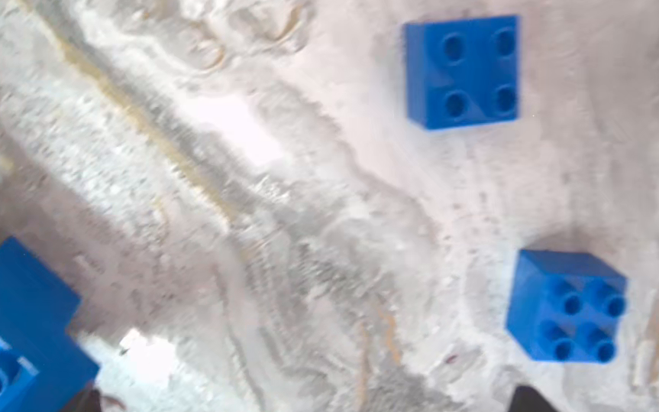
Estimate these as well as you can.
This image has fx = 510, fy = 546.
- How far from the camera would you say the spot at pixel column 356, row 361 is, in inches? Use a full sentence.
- Relative to the camera, the spot at pixel column 356, row 361 sits at a depth of 8.2 in.
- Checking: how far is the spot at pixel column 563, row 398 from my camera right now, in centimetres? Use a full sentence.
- The camera is separated from the spot at pixel column 563, row 398 by 23.2 cm.
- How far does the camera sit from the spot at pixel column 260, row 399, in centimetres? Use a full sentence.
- Seen from the camera, the spot at pixel column 260, row 399 lies at a depth of 20.7 cm.
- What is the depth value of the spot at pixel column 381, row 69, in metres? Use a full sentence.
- The spot at pixel column 381, row 69 appears at a camera distance of 0.174 m.
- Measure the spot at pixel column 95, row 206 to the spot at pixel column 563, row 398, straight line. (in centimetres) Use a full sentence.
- The real-world distance between the spot at pixel column 95, row 206 and the spot at pixel column 563, row 398 is approximately 19.9 cm.
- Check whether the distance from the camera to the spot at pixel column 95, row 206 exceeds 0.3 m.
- Nope.
